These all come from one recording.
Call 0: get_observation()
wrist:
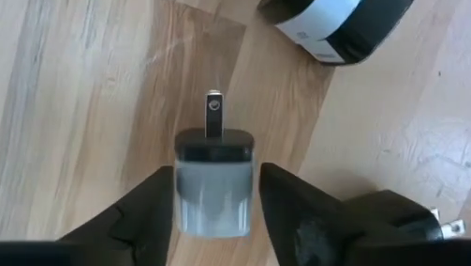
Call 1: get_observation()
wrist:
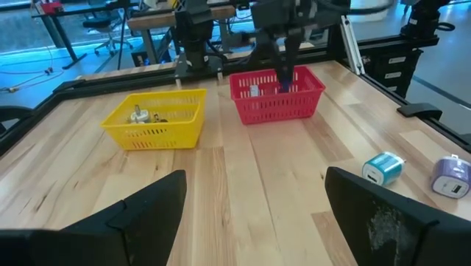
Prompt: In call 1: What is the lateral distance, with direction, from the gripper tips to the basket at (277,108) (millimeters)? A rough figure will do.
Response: right 56 millimetres

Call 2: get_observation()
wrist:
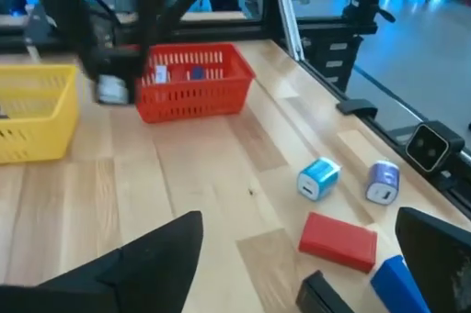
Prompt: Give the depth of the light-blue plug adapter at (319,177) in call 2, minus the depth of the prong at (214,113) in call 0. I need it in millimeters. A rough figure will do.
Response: 177 millimetres

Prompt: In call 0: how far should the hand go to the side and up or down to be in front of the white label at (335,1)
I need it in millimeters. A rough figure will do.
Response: right 37 millimetres and up 59 millimetres

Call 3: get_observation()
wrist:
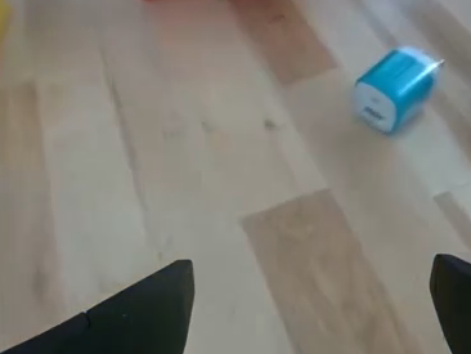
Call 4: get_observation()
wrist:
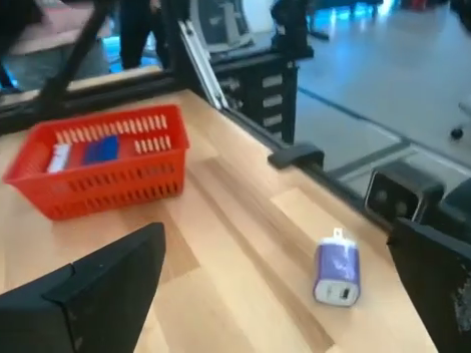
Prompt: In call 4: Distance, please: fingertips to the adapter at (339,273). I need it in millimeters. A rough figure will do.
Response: 113 millimetres

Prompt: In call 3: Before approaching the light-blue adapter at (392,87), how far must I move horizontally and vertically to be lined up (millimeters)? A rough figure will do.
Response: right 45 millimetres and up 37 millimetres

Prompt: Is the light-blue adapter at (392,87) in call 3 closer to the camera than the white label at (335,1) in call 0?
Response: no

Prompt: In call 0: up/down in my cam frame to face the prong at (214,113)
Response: up

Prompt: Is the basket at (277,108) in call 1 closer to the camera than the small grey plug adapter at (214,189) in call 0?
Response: no

